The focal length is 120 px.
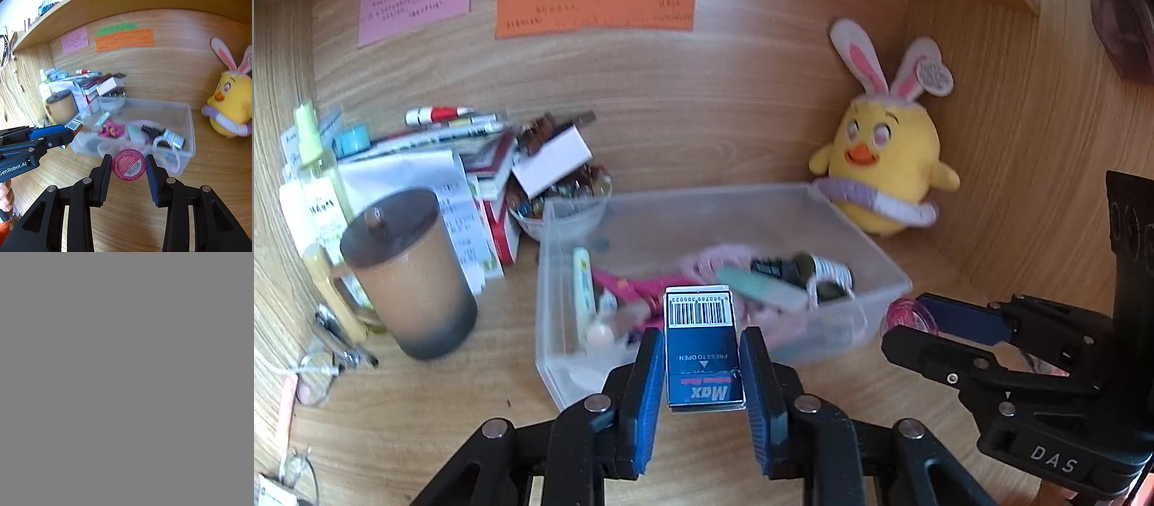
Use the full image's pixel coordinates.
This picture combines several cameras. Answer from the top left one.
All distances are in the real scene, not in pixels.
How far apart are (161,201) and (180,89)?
377 millimetres

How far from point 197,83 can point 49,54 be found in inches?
25.23

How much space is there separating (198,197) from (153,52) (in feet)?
1.26

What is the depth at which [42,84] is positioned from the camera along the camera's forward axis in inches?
13.11

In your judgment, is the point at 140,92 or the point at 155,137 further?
the point at 140,92

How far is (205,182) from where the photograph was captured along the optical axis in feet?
0.57

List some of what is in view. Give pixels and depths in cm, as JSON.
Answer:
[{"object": "round pink jar", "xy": [128, 164], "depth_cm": 11.8}]

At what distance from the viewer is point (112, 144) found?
200mm

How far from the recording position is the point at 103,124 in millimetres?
336

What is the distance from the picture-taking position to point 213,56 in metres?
0.24

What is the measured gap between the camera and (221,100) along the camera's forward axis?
21.6 cm

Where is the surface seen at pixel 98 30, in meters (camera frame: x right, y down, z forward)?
(-0.099, -0.340, 0.319)

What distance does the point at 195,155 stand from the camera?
0.23 m

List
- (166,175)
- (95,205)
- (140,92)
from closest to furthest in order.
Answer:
(95,205) < (166,175) < (140,92)

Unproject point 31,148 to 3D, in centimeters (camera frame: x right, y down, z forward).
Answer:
(-9.2, 2.1, 8.8)

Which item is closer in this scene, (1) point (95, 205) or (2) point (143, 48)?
(1) point (95, 205)

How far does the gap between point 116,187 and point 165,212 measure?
0.10 m

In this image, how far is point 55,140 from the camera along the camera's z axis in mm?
127
